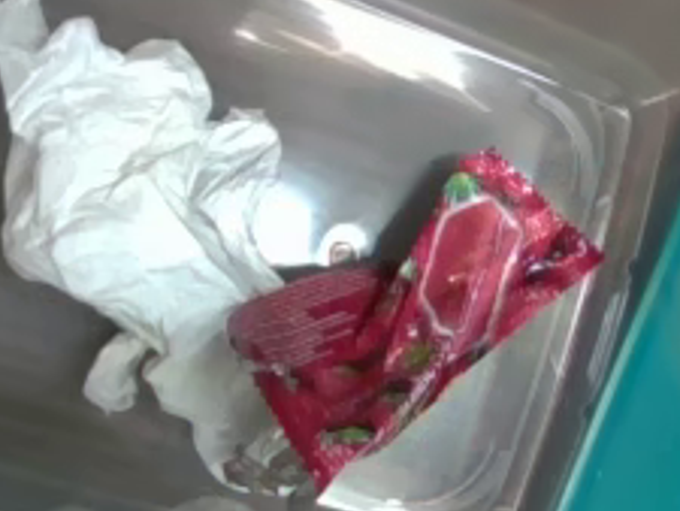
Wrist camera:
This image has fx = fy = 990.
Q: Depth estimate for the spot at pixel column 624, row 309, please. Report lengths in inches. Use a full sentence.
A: From where the picture was taken, the spot at pixel column 624, row 309 is about 13 in away.
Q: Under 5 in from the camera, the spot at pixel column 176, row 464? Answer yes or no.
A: No
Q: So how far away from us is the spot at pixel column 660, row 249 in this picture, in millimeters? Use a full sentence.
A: The distance from the camera to the spot at pixel column 660, row 249 is 336 mm.
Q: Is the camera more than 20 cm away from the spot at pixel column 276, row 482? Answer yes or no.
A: Yes
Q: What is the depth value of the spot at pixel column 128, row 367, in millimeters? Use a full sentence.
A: In this image, the depth of the spot at pixel column 128, row 367 is roughly 291 mm.
